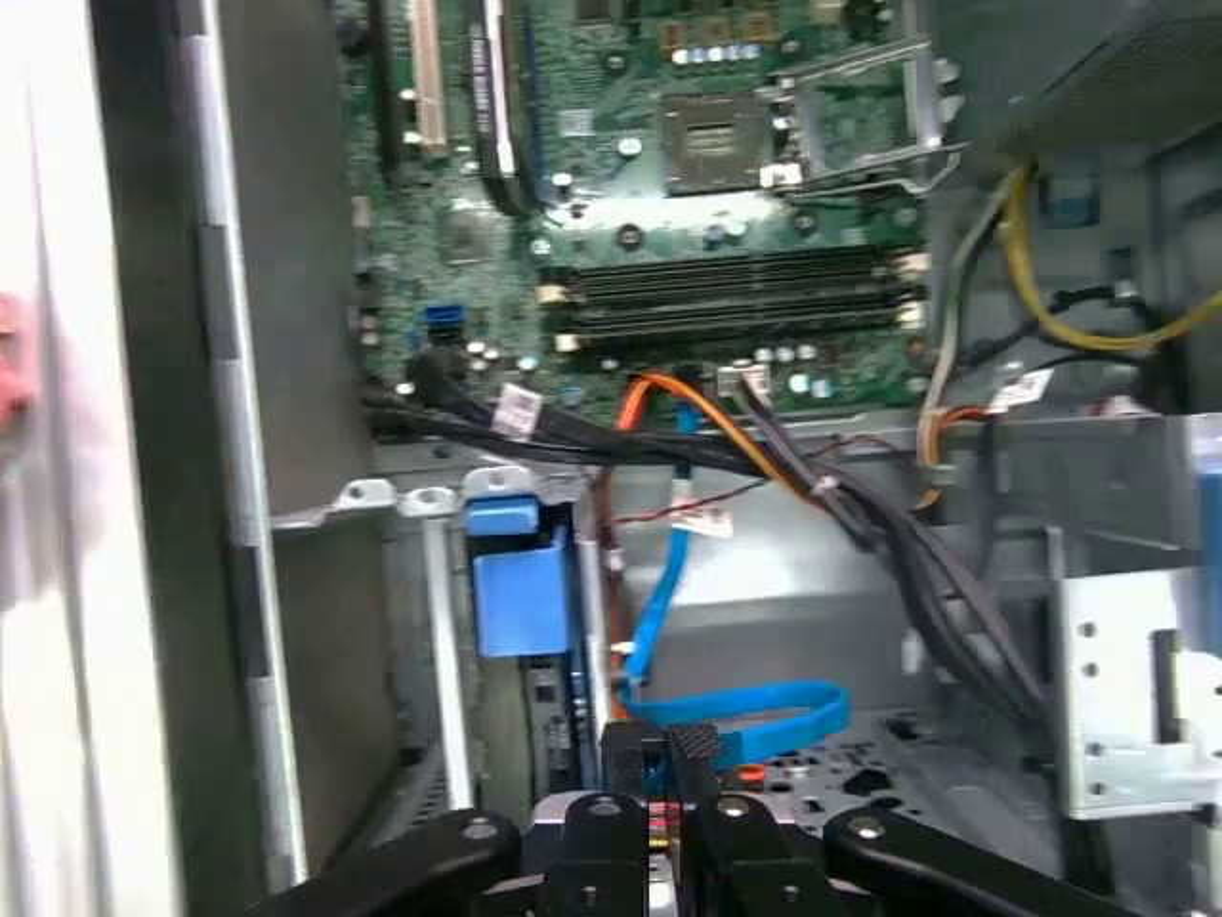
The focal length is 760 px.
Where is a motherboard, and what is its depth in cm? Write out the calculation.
Location: (608, 190)
Edges: (354, 210), (923, 210)
Size in pixels = 923 - 354 = 569 px
Actual size ≈ 25.0 cm
Distance from the camera = focal length × actual size / size in pixels = 760 × 25.0 / 569 = 33.4 cm
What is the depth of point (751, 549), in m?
0.352
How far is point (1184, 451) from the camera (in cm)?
18.8
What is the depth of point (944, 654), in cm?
23.0
